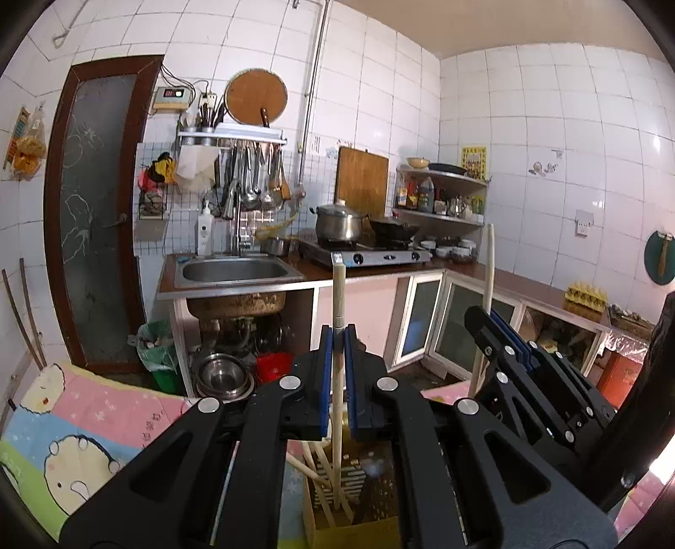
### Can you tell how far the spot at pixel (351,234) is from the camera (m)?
1.28 metres

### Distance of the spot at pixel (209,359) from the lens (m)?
1.05 metres

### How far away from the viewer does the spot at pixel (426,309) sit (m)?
1.54 metres

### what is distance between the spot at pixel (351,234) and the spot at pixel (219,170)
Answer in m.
0.75 metres

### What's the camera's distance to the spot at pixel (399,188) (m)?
1.89 metres

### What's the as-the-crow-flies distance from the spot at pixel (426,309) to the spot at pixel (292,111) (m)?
1.45 metres

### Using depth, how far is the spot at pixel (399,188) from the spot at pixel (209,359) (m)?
1.70 metres

